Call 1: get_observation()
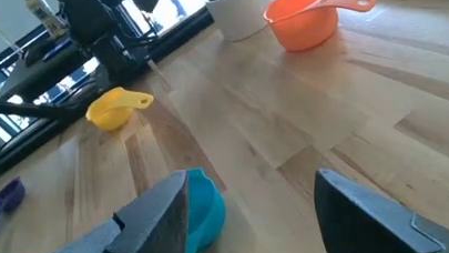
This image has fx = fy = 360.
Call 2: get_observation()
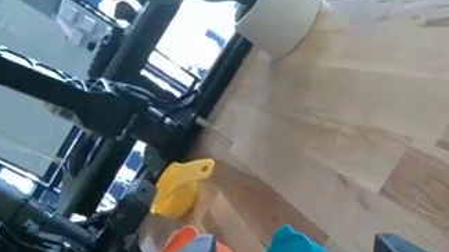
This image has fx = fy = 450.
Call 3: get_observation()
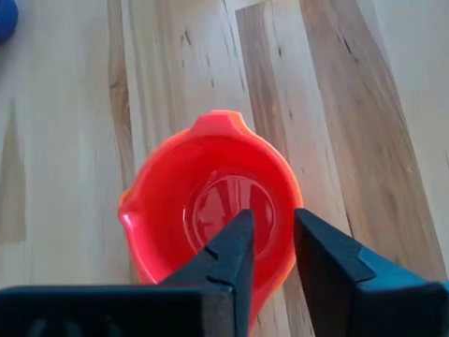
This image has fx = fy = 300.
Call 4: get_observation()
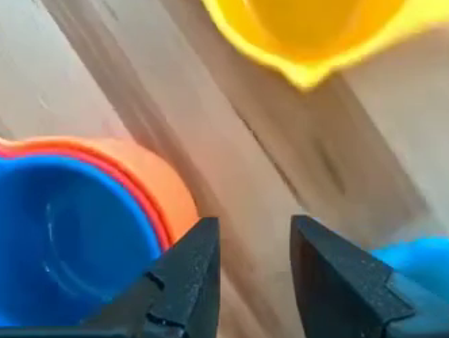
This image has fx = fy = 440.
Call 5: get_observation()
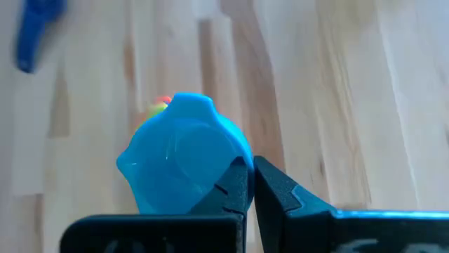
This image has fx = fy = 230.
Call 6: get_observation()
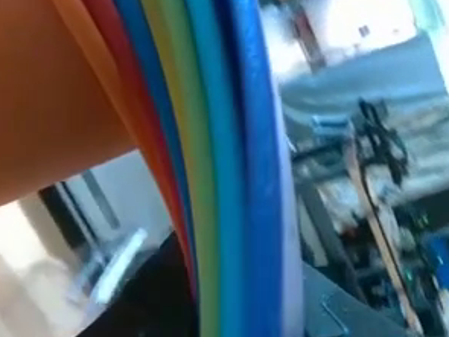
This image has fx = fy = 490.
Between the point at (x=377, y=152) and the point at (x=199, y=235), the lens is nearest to the point at (x=199, y=235).
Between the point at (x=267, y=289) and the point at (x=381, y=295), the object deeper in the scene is the point at (x=381, y=295).
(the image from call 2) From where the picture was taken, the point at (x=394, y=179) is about 289 mm away.
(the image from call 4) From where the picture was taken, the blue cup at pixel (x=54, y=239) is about 179 mm away.
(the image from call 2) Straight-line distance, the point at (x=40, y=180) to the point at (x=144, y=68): 2827 mm.
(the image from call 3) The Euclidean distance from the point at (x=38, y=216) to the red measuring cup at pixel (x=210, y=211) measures 143 mm.
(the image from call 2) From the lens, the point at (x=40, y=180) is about 3622 mm away.
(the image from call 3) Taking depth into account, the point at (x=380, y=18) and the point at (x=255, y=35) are 80 mm apart.
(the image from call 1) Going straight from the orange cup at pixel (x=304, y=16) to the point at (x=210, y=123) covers 166 mm.
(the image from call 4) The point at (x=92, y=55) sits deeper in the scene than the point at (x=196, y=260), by 115 mm.
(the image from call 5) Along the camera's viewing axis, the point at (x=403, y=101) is 259 mm out.
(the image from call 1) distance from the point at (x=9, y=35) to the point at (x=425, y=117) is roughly 3598 mm
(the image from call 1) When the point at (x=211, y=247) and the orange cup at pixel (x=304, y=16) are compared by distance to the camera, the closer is the point at (x=211, y=247).
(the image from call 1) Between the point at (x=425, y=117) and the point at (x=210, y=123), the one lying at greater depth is the point at (x=210, y=123).
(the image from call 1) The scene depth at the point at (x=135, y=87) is 683 mm.
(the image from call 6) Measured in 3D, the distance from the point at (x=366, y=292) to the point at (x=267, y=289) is 3978 mm.
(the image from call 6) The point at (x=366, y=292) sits 3796 mm from the camera.
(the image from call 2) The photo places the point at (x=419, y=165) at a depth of 277 mm.
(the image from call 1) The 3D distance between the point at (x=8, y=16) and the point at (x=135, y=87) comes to 3041 mm.
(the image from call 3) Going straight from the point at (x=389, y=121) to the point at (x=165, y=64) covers 157 mm.
